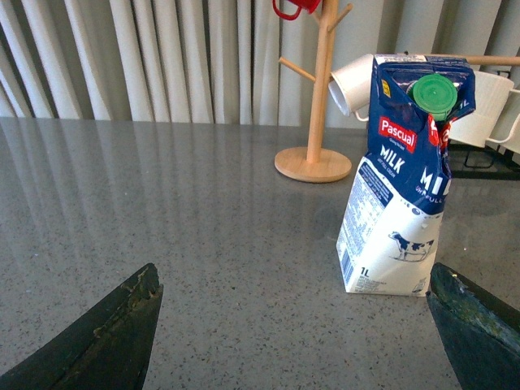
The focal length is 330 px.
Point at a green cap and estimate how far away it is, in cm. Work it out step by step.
Location: (434, 93)
Opposite edges: (419, 79), (451, 107)
Apparent span = sqrt((451 - 419)^2 + (107 - 79)^2) = 43 px
True span: about 2.9 cm
Depth = focal length * true span / apparent span = 330 * 2.9 / 43 = 22.3 cm
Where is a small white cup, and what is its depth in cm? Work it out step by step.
Location: (349, 88)
Opposite edges: (346, 116), (351, 61)
Apparent span = sqrt((351 - 346)^2 + (116 - 61)^2) = 55 px
True span: about 7.6 cm
Depth = focal length * true span / apparent span = 330 * 7.6 / 55 = 45.6 cm
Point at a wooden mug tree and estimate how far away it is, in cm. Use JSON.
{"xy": [311, 164], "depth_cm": 52.6}
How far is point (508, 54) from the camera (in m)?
0.64
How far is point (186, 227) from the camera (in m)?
0.38
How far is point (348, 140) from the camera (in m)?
0.68
